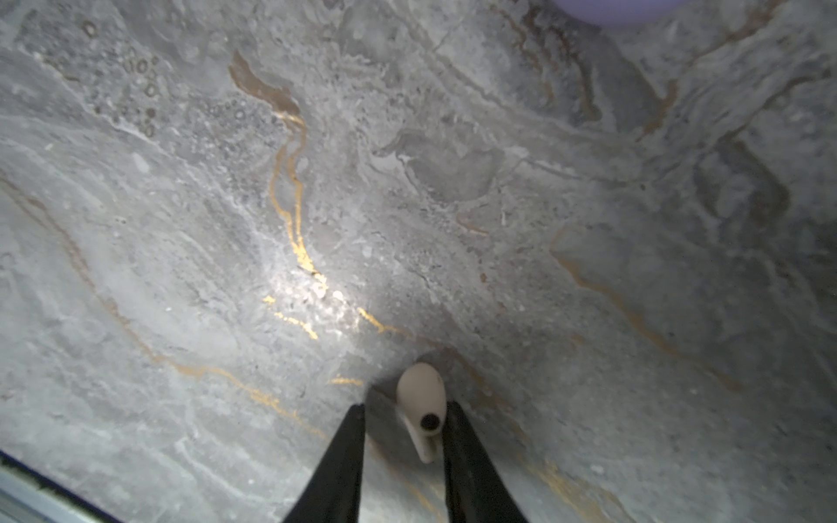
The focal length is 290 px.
How far does the camera sit from the cream-white earbud at (420, 391), in inches?
Approx. 3.6 inches.

Planning a pinch grasp on the cream-white earbud at (420, 391): how wide is it, in inches?
Approx. 0.6 inches.

